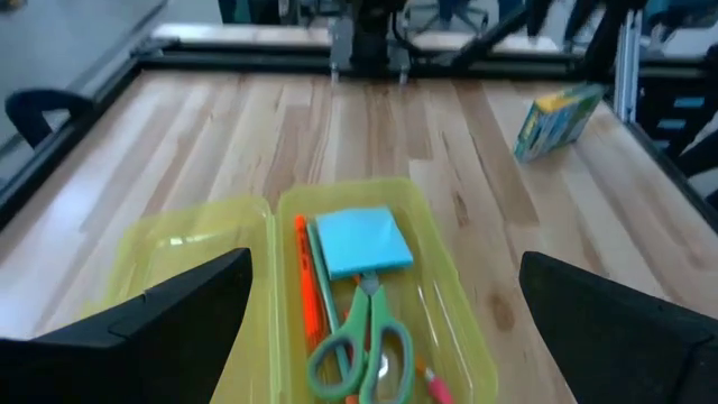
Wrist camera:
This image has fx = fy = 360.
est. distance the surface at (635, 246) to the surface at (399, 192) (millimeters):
245
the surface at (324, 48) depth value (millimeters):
612
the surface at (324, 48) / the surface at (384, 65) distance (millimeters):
119
